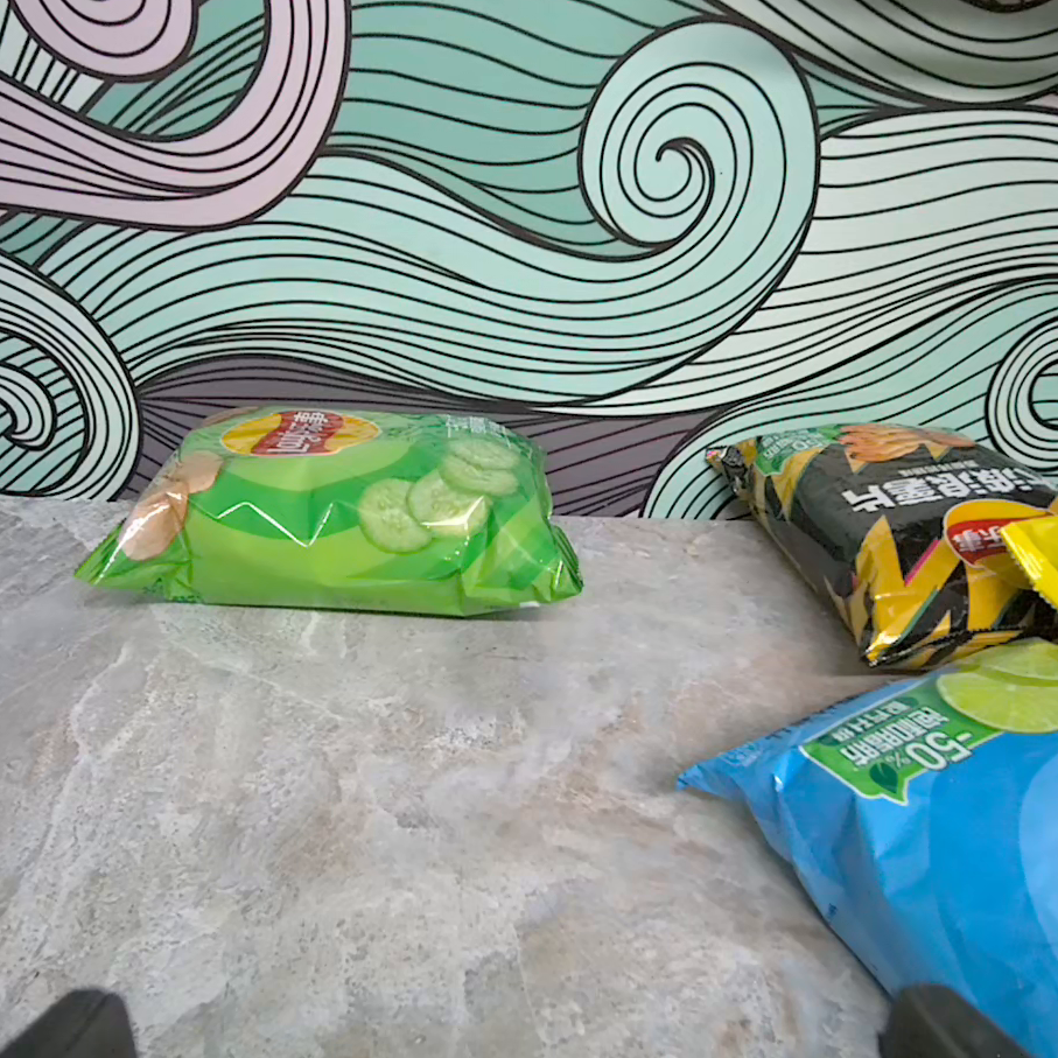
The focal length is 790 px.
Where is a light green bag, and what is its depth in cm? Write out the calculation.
Location: (306, 506)
Endpoints: (142, 499), (549, 520)
Size in the image = sqrt((549 - 142)^2 + (520 - 499)^2) = 408 px
Real size ≈ 17.6 cm
Distance from the camera = focal length * real size / size in the image = 790 * 17.6 / 408 = 34.1 cm
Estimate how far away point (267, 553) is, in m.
0.344
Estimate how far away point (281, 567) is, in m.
0.348
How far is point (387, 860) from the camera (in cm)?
26.5
